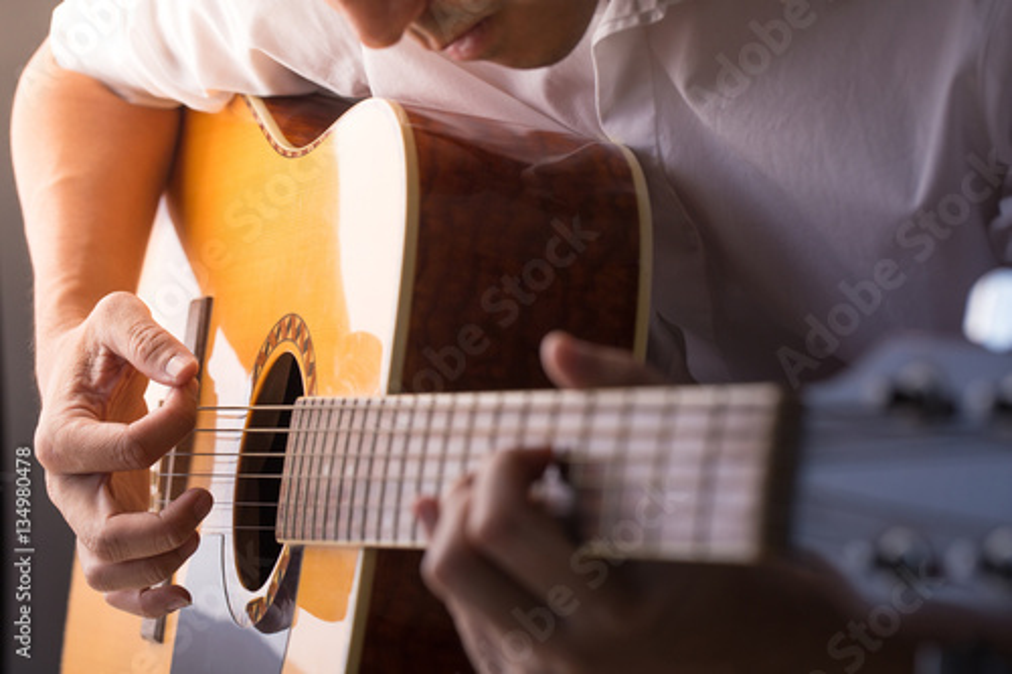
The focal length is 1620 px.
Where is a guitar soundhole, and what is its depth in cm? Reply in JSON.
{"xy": [264, 474], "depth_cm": 75.4}
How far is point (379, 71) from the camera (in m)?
0.856
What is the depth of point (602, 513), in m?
0.527
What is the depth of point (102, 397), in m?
0.846
